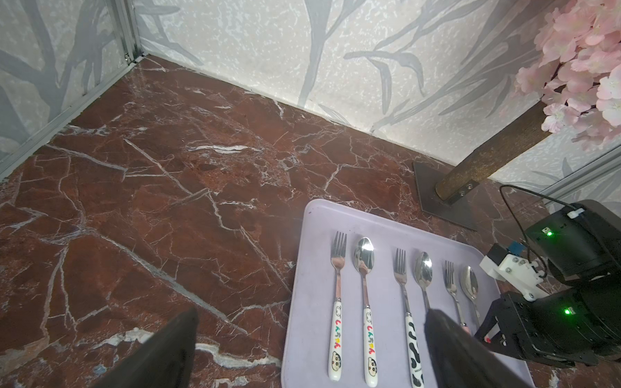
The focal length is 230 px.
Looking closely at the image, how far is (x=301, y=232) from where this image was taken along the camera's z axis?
0.37 meters

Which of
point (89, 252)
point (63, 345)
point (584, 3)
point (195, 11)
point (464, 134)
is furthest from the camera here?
point (464, 134)

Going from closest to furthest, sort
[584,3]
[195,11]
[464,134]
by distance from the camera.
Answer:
[584,3] → [195,11] → [464,134]

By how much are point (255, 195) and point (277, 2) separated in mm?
353

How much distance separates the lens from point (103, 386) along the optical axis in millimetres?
61

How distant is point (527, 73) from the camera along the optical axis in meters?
0.38

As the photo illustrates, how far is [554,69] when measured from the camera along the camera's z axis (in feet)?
1.16

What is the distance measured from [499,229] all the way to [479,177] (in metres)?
0.17

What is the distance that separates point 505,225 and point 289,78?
619mm

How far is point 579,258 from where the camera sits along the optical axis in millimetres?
253

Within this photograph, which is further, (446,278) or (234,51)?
(234,51)

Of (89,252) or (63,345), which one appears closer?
(63,345)

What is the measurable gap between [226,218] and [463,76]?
567mm

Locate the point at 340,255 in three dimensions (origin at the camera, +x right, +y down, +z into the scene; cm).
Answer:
(4.8, 9.0, 36.9)

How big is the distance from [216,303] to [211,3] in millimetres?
510

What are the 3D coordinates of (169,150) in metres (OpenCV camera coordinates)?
(-0.231, -0.067, 0.380)

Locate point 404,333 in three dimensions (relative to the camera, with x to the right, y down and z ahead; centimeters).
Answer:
(13.3, 18.6, 33.5)

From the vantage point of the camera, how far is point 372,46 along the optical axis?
0.48 meters

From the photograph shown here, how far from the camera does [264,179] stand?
41.0cm

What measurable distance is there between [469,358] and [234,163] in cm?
39.5

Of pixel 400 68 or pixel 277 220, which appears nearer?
pixel 277 220

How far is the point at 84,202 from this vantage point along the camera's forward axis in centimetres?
29.8

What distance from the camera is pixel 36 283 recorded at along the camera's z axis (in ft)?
0.79
